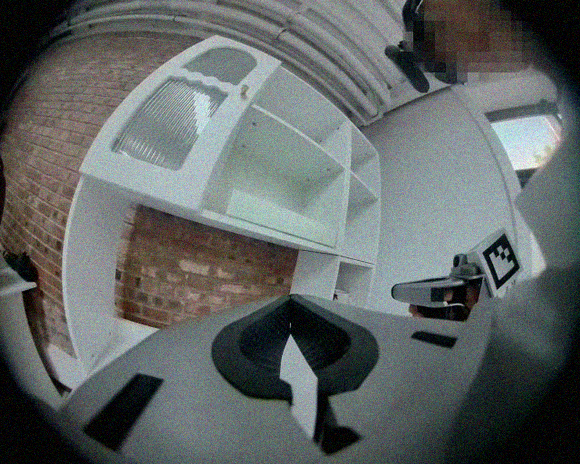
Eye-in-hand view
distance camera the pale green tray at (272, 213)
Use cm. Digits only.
32
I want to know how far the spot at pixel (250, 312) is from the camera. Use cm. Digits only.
7
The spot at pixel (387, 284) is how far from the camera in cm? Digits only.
74
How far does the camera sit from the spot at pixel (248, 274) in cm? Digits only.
59
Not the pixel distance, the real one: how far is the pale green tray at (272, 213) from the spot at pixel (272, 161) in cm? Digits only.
33
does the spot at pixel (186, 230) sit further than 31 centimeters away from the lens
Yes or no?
Yes
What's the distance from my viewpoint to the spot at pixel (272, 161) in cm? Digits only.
53
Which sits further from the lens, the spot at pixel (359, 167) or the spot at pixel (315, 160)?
spot at pixel (359, 167)
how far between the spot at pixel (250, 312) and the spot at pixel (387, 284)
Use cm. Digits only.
99
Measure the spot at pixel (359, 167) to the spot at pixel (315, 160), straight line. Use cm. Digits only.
47
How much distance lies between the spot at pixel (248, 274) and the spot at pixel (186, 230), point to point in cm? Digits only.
32
